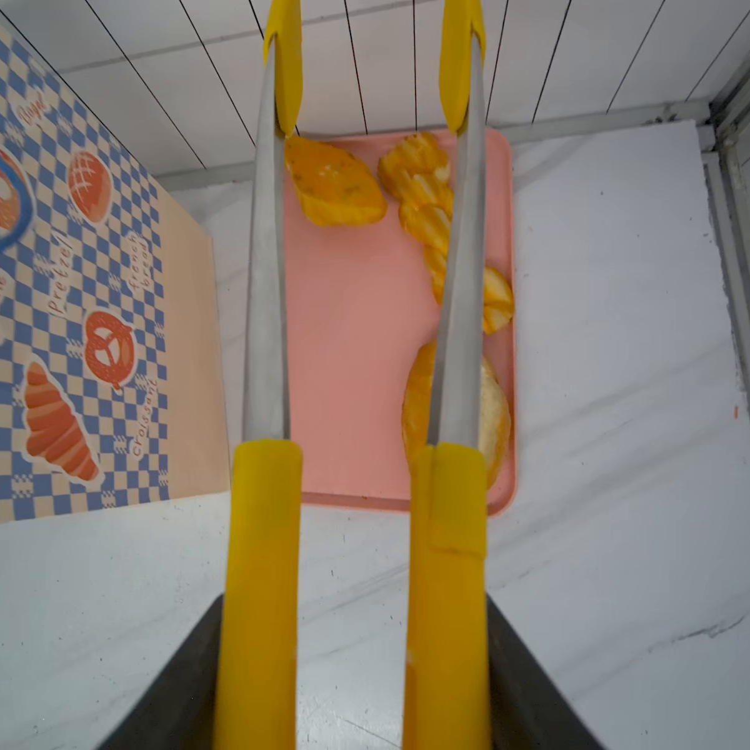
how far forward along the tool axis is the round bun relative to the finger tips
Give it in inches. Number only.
9
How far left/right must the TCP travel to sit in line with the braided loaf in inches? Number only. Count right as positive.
3
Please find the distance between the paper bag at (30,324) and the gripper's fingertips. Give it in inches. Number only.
10
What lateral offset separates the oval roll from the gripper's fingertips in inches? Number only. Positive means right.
-1
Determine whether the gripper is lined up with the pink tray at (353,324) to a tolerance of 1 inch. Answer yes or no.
no
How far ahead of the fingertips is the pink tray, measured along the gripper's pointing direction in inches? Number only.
14
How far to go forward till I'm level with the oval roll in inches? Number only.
15
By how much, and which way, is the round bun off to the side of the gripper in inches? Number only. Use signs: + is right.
5
